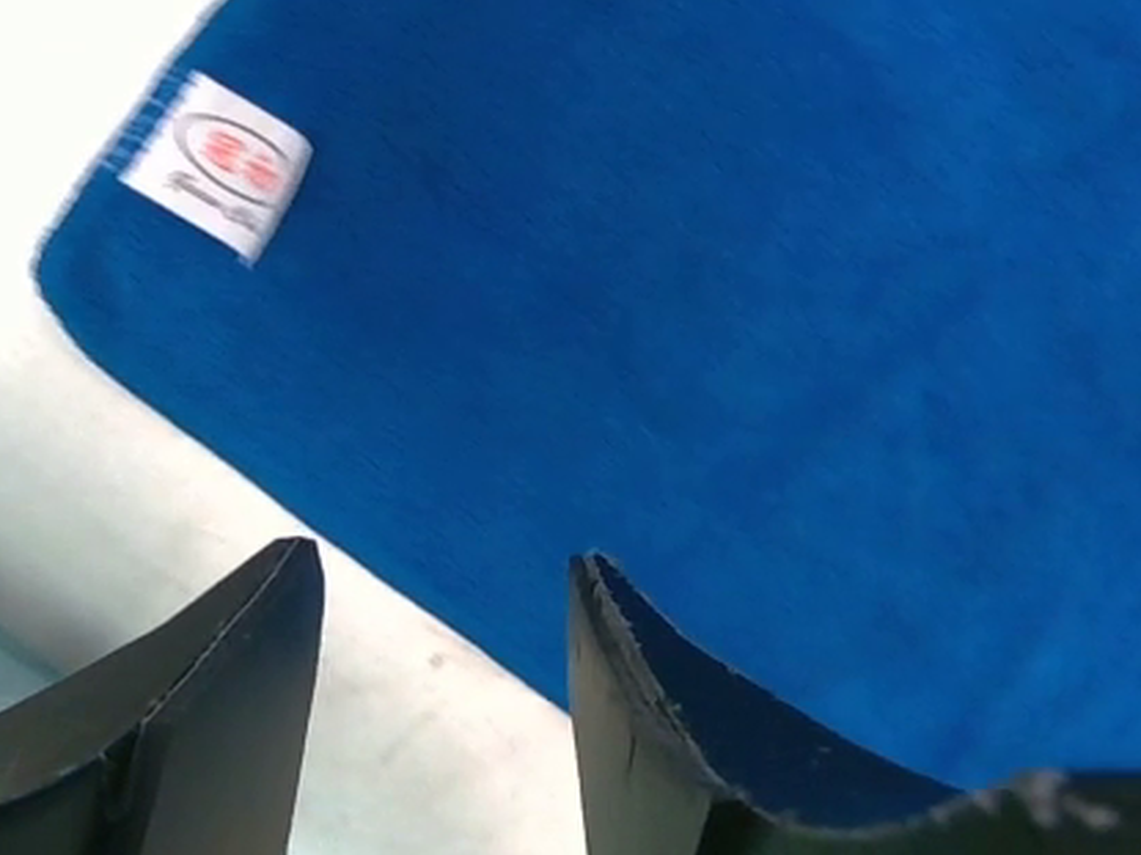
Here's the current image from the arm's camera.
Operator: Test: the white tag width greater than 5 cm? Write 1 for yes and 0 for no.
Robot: 0
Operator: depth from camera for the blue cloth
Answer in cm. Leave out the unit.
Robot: 21.4
